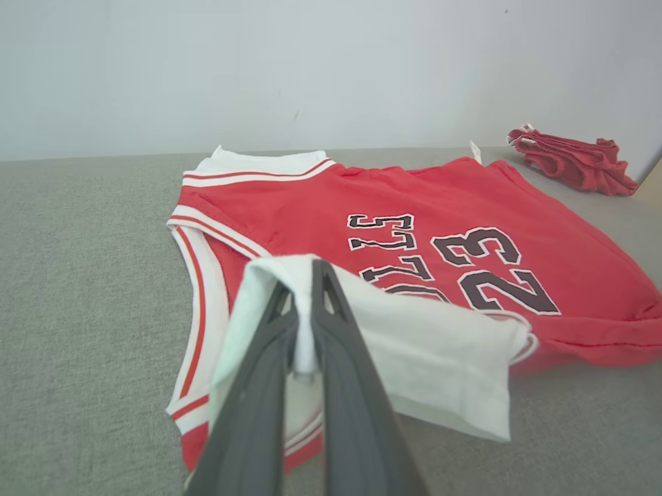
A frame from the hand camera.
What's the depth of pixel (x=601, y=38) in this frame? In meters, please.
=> 0.759 m
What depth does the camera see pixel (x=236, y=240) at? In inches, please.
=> 10.0 in
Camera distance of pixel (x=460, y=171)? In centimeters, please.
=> 41.5 cm
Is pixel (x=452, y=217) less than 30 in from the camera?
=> yes
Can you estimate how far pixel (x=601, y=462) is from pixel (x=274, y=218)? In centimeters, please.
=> 27.6 cm
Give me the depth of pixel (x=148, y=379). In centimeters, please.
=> 17.2 cm
